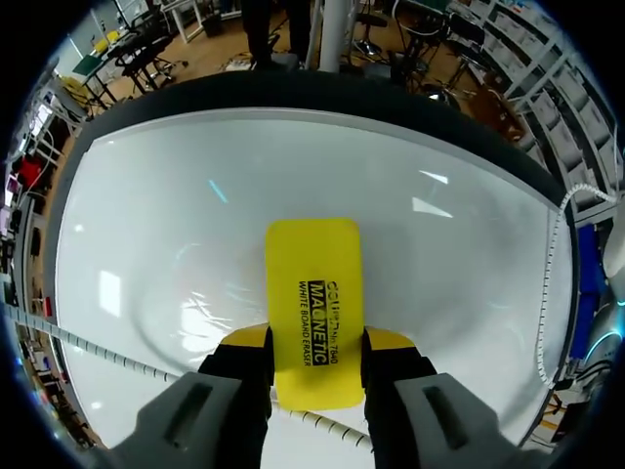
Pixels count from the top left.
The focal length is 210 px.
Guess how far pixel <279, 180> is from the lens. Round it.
0.14 m

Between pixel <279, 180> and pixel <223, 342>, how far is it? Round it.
0.11 m

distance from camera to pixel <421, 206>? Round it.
0.14 m

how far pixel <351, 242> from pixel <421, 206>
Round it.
0.08 m

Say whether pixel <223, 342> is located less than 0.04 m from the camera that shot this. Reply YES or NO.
NO

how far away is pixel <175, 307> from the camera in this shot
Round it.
0.12 m

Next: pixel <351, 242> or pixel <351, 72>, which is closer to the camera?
Pixel <351, 242>

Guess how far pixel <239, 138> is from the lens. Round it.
0.15 m

